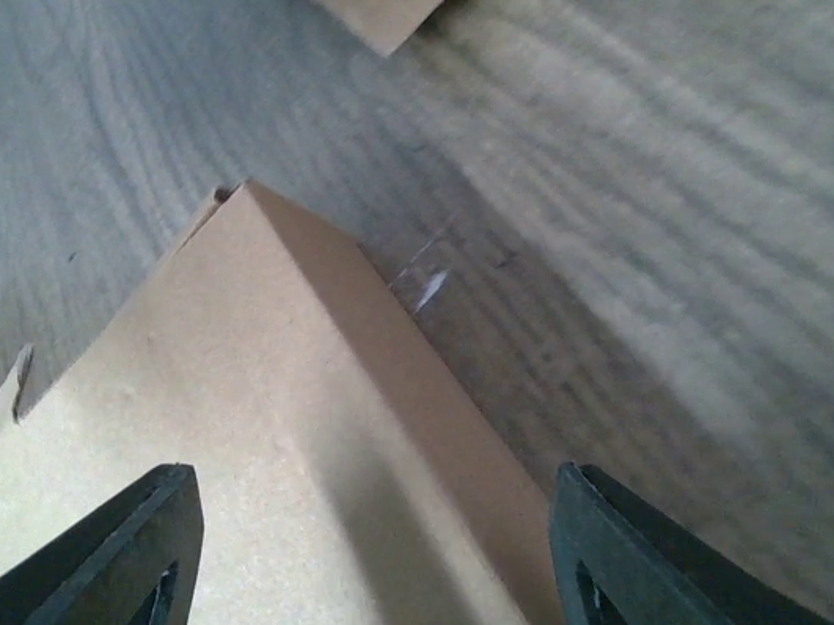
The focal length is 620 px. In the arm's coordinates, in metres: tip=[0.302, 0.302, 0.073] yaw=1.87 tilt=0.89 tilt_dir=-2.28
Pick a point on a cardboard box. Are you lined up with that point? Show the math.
Cardboard box: pixel (377, 526)
Where the gripper would land if lowered vertically: (400, 498)
Offset right in the image ≈ -0.004 m
Offset up in the image ≈ -0.005 m
Image right, in the arm's axes = (cos(yaw), sin(yaw)) = (cos(1.87), sin(1.87)) = (-0.295, 0.956)
Image up, in the arm's axes = (-sin(yaw), cos(yaw)) = (-0.956, -0.295)
Move = offset right × image right + offset up × image up = -0.004 × (-0.295, 0.956) + (-0.005) × (-0.956, -0.295) = (0.006, -0.002) m
New position = tip + move = (0.302, 0.302) + (0.006, -0.002) = (0.308, 0.300) m
Distance to move = √(0.006² + (-0.002)²) = 0.006 m
Lined up (within 0.02 m)? 0.006 < 0.02, so yes
